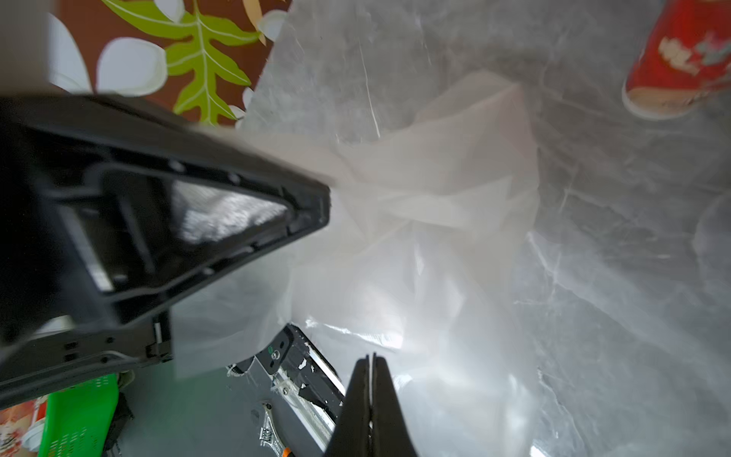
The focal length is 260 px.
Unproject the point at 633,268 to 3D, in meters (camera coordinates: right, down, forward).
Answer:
(0.244, 0.034, 0.232)

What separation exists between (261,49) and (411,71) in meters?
0.378

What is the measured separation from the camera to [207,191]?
0.094 m

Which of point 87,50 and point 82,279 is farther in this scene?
point 87,50

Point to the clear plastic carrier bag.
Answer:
(435, 178)

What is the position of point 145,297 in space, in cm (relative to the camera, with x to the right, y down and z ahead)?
(-7.6, 2.3, 8.9)

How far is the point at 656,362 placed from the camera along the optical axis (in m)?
0.219

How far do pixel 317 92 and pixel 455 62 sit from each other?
0.224 meters

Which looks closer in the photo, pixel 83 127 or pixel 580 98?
pixel 83 127

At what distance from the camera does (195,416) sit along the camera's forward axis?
481 mm

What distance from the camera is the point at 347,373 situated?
1.134ft

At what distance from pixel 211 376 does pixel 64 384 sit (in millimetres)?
239

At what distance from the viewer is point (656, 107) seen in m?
0.225

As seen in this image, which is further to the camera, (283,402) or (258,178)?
(283,402)

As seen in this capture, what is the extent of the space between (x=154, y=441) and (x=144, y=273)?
2.267ft

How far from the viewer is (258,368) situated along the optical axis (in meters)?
0.421

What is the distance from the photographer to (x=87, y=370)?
27.1cm

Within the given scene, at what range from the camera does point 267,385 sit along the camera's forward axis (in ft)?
1.341
